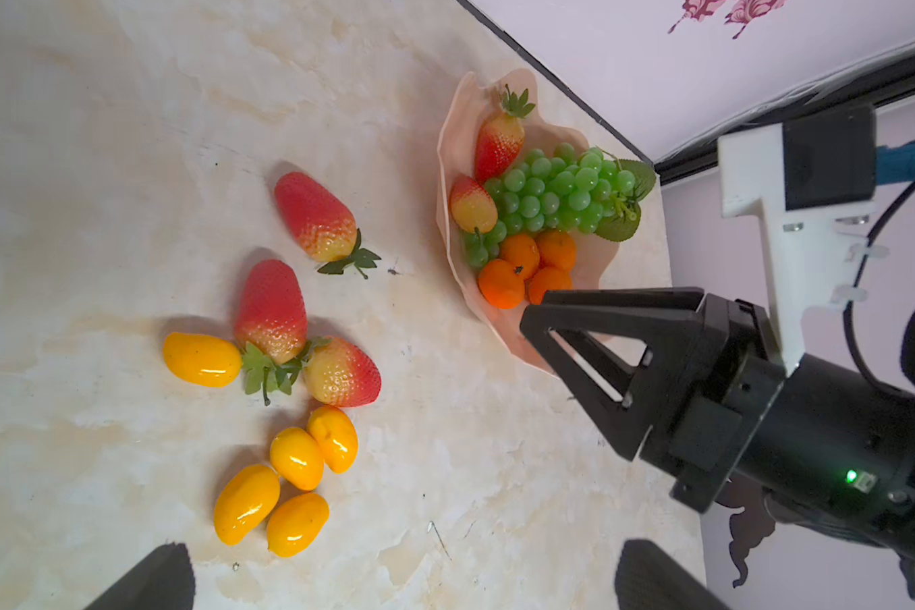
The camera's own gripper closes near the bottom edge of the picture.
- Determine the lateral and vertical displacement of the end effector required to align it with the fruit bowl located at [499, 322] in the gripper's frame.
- Move 8.7 centimeters right and 9.0 centimeters down.
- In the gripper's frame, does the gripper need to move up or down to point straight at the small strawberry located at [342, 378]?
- It's down.
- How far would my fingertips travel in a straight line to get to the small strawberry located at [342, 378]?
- Looks like 17.8 centimeters.
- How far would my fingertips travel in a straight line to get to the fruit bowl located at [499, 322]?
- Looks like 30.6 centimeters.
